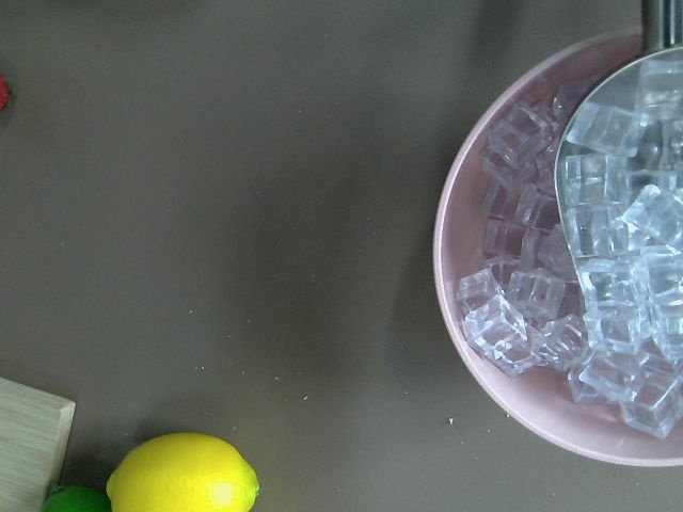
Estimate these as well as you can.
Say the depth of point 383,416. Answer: 34.0 centimeters.
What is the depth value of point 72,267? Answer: 34.6 centimeters.
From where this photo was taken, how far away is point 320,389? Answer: 34.1 centimeters.
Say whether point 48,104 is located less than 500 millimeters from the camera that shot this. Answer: Yes.
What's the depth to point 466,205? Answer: 29.1 centimeters.
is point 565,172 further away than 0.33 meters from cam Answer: No.
